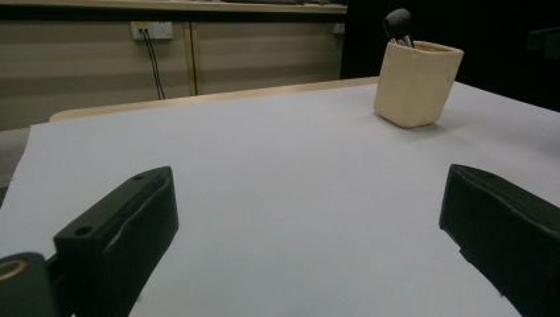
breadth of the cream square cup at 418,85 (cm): 10
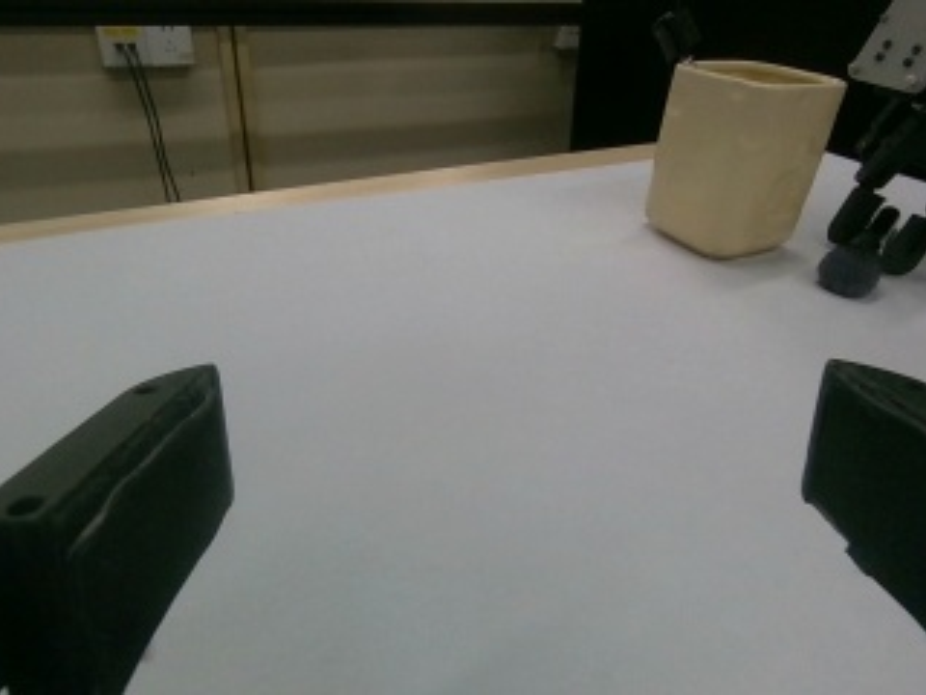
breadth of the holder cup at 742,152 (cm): 10
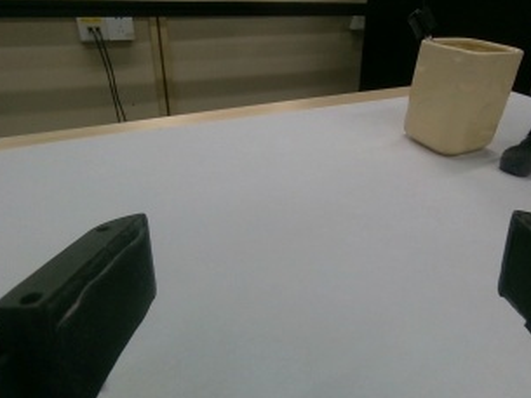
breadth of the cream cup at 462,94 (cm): 10
